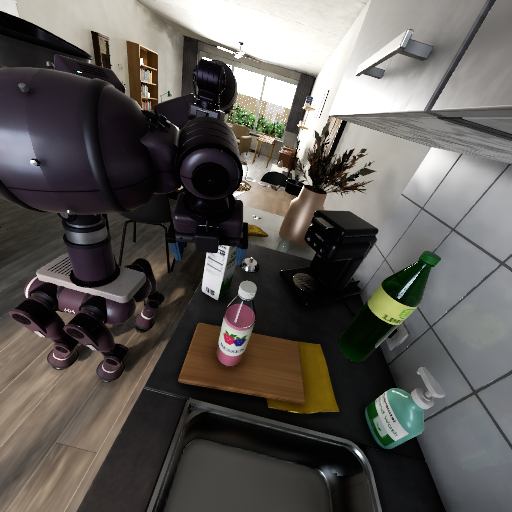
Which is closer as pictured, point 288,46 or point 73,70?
point 73,70

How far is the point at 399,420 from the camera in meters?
0.409

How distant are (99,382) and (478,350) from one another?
5.235 feet

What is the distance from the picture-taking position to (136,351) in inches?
53.85

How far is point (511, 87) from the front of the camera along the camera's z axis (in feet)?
0.409

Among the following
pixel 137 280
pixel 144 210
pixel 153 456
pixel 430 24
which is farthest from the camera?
pixel 144 210

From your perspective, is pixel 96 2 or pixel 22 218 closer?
pixel 22 218

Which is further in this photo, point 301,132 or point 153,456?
point 301,132

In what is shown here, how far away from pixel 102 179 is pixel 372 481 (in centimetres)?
63.1

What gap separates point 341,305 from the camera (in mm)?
790

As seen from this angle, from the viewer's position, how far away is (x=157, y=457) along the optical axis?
0.358 metres

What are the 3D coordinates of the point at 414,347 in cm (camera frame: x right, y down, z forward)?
(40.9, 23.6, 55.4)

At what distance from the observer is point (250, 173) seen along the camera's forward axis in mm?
5646

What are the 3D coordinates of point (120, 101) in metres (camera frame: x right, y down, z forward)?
(-0.117, -0.134, 0.186)

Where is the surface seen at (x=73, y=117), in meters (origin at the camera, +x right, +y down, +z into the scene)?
(-0.140, -0.106, 0.164)

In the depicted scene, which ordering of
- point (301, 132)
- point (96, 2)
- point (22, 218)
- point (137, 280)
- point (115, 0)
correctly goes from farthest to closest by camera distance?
point (301, 132) > point (115, 0) > point (96, 2) > point (22, 218) > point (137, 280)

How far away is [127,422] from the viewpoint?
15.14 inches

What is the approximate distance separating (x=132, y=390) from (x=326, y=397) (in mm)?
1176

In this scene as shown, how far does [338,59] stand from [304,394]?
4476 mm

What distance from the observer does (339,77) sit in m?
2.758

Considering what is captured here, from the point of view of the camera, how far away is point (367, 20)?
52.6cm

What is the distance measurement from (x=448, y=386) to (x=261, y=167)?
6.785 metres

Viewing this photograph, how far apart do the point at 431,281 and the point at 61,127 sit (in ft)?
2.429
